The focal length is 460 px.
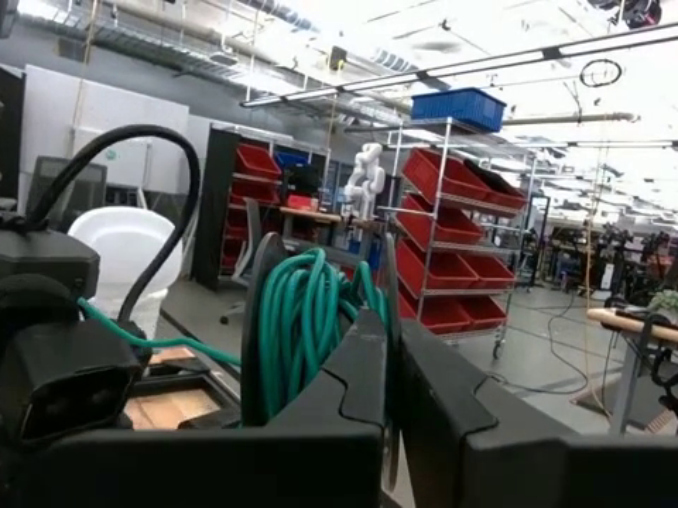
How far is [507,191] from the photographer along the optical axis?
3.540 m

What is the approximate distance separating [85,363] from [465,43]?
483.7cm

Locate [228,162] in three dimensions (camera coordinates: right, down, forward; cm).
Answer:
(-108.3, -89.1, 449.1)

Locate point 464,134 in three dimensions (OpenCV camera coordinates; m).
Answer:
(0.881, -0.839, 3.200)

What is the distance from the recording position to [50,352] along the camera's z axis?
21.4cm

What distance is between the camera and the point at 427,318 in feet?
10.580

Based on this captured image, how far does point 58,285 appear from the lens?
251mm

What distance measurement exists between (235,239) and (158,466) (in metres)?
4.675

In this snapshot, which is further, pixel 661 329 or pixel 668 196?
pixel 668 196

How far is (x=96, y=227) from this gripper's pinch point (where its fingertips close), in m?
1.799

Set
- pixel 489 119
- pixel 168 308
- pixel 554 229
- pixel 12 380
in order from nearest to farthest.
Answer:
pixel 12 380 < pixel 489 119 < pixel 168 308 < pixel 554 229

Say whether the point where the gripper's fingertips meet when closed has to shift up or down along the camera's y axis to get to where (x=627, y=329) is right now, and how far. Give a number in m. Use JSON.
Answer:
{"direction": "down", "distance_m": 0.311}

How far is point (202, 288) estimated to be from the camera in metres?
4.645

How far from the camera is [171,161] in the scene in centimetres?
470.8

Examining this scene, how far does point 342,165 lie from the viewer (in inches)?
216.22

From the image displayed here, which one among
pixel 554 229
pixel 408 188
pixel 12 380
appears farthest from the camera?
pixel 554 229

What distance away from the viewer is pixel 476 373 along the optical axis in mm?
75

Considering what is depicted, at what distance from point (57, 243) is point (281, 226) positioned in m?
3.931

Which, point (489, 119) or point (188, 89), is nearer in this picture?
point (489, 119)

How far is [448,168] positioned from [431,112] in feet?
1.333

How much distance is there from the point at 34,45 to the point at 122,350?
19.054 ft

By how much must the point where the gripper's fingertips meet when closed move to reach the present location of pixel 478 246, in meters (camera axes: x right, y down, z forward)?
(1.035, -0.077, 3.309)

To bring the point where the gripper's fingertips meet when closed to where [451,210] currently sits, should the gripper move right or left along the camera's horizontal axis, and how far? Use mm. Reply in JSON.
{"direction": "right", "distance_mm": 798}

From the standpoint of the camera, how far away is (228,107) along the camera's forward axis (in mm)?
5517

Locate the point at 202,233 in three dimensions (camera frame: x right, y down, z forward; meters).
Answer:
(-1.391, -0.209, 4.694)

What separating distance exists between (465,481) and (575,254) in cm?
637.9

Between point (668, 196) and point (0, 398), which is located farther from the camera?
point (668, 196)
